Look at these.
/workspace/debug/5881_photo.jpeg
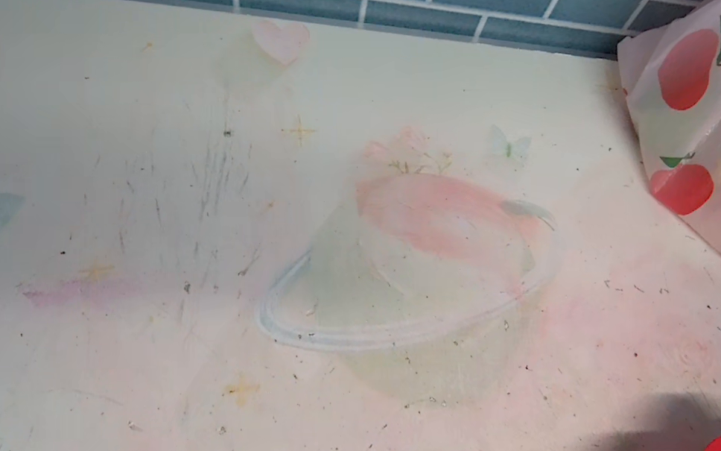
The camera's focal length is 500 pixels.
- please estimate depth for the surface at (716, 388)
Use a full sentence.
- The surface at (716, 388) lies at roughly 0.409 m from the camera.
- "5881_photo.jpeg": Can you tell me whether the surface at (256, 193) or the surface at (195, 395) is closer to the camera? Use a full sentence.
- Of the surface at (256, 193) and the surface at (195, 395), the lower depth value goes to the surface at (195, 395).
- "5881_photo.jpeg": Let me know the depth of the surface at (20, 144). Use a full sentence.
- The camera sees the surface at (20, 144) at a depth of 0.431 m.
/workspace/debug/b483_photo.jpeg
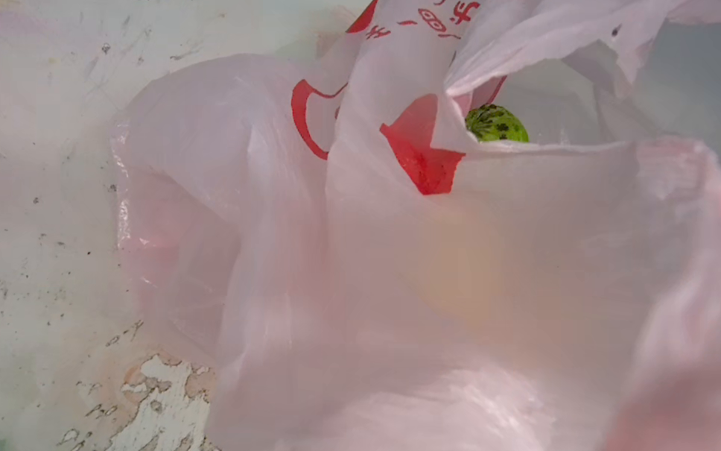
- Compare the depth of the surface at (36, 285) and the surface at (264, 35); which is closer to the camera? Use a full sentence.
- Comparing the surface at (36, 285) with the surface at (264, 35), the nearer to the camera is the surface at (36, 285).
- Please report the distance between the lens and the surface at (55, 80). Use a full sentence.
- Seen from the camera, the surface at (55, 80) lies at a depth of 0.331 m.
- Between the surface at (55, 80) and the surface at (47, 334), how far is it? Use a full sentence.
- The real-world distance between the surface at (47, 334) and the surface at (55, 80) is approximately 0.161 m.
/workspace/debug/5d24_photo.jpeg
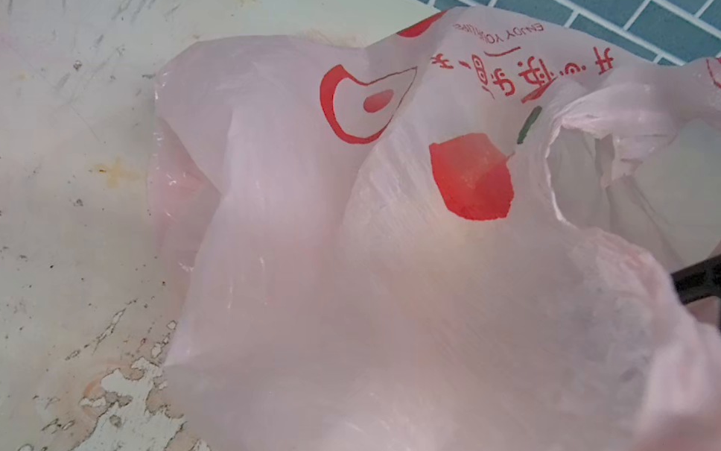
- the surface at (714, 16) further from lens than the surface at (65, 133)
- yes
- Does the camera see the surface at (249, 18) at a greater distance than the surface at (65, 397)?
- yes
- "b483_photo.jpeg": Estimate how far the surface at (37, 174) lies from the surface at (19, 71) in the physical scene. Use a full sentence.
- From the surface at (19, 71) to the surface at (37, 174) it is 0.073 m.
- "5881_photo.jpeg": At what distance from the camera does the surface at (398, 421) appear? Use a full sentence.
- Seen from the camera, the surface at (398, 421) lies at a depth of 0.360 m.
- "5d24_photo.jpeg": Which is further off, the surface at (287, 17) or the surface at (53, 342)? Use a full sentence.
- Of the two, the surface at (287, 17) and the surface at (53, 342), the farther is the surface at (287, 17).
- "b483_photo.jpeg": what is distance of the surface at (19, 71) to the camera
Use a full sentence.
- Seen from the camera, the surface at (19, 71) lies at a depth of 0.325 m.
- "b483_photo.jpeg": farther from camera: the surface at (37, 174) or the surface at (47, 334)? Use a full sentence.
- As for the surface at (37, 174) and the surface at (47, 334), the farther away is the surface at (37, 174).
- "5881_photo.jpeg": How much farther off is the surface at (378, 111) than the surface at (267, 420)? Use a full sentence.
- The depth of the surface at (378, 111) exceeds that of the surface at (267, 420) by 0.151 m.
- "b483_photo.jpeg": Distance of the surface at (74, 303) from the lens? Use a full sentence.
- The surface at (74, 303) sits 0.253 m from the camera.
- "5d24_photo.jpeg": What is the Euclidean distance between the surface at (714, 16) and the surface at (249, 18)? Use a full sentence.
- The distance separating the surface at (714, 16) and the surface at (249, 18) is roughly 0.546 m.
